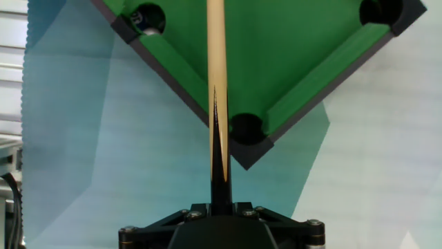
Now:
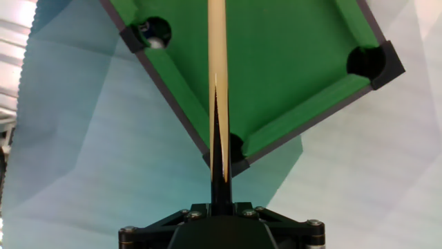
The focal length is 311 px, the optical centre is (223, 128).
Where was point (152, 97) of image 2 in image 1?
[159, 94]
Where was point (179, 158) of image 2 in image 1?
[197, 153]
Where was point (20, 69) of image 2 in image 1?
[21, 89]
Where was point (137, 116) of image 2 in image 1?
[146, 117]
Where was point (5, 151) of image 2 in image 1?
[16, 179]
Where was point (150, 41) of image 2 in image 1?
[146, 32]
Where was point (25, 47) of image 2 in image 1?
[22, 66]
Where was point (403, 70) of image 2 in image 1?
[425, 9]
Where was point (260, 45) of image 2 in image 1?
[262, 12]
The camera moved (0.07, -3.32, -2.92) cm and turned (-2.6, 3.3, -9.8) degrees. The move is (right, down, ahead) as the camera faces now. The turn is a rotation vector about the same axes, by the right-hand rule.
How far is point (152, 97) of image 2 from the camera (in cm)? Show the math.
In image 1: (159, 94)
Lens distortion: small
Corrected for the turn = (159, 94) rotated by (2.6, -3.3, 9.8) degrees = (148, 67)
Shift in y = 67 - 97 = -30 px
Pixels from centre = 67 - 128 = -61 px
Depth = (focal length × move down - pixels from centre × move ahead) / shift = (311 × (-3.32) - (-61) × (-2.92)) / (-30) = (-1032.52 - 178.12) / (-30) = -1210.64 / (-30) = 40.4 cm
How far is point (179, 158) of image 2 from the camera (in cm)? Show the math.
In image 1: (197, 153)
Lens distortion: small
Corrected for the turn = (197, 153) rotated by (2.6, -3.3, 9.8) degrees = (176, 133)
Shift in y = 133 - 158 = -25 px
Pixels from centre = 133 - 128 = 5 px
Depth = (focal length × move down - pixels from centre × move ahead) / shift = (311 × (-3.32) - 5 × (-2.92)) / (-25) = (-1032.52 - (-14.6)) / (-25) = -1017.92 / (-25) = 40.7 cm
